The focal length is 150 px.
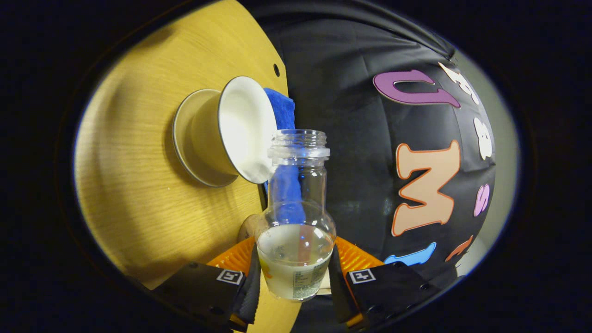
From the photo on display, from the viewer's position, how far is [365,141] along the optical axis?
1.344ft

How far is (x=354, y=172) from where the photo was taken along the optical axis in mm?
424

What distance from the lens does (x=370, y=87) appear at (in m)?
0.39

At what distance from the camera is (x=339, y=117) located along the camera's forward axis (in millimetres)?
434

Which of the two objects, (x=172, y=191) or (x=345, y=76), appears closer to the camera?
(x=172, y=191)

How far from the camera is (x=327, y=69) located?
0.39 meters

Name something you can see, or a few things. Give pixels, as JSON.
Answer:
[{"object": "water bottle", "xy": [296, 222]}, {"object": "blue cloth", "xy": [282, 108]}, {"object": "teacup", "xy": [240, 132]}]

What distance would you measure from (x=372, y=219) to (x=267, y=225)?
43.5 centimetres

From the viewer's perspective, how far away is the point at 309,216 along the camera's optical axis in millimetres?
90

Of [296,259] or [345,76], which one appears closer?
[296,259]

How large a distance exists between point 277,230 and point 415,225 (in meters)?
0.54

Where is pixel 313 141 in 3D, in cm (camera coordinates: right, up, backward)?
(1.0, 2.0, -8.7)

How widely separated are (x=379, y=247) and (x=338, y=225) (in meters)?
0.19

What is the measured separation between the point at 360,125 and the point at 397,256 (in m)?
0.57

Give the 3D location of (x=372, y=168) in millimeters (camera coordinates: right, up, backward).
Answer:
(229, 9, -405)

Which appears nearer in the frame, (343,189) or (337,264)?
(337,264)

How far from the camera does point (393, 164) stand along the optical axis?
380 millimetres

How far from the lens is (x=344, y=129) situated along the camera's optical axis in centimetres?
43.1
